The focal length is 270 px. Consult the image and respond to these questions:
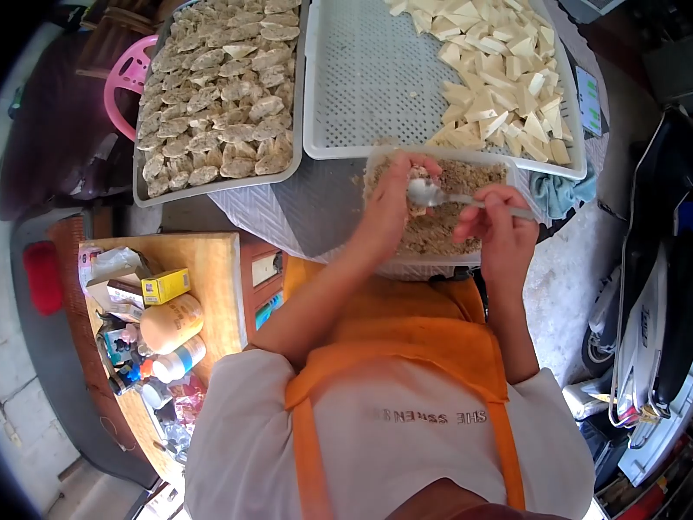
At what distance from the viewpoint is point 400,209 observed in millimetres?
237

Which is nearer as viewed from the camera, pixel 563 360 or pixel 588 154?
pixel 588 154

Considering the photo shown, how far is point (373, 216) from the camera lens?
0.814 ft

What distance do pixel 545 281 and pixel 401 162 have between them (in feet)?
3.906

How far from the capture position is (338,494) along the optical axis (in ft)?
0.402

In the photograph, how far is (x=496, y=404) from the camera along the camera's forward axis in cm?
18.7

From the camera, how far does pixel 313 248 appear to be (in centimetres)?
41.0

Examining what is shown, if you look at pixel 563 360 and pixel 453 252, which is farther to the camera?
pixel 563 360

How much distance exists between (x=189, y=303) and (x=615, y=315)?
1545 millimetres

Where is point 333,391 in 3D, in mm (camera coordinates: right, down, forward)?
(-12, 111, 207)

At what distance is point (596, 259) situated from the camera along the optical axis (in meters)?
0.976

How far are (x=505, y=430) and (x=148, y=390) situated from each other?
853 millimetres

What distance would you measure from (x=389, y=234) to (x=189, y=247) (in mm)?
549

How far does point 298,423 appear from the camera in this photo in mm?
181

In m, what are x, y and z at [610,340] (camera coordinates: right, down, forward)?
(1.133, 0.331, 0.670)

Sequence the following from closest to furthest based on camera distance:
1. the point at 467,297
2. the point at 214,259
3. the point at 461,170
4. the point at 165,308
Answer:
the point at 461,170 < the point at 467,297 < the point at 165,308 < the point at 214,259

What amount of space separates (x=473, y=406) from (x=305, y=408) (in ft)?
0.508

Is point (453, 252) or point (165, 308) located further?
point (165, 308)

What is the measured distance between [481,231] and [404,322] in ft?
0.466

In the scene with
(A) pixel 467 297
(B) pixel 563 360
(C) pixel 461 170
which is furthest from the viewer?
(B) pixel 563 360

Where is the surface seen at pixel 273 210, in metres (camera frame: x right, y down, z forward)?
(-0.114, -0.077, 0.399)

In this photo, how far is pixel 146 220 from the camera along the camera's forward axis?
1.138m

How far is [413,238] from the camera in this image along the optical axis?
337mm
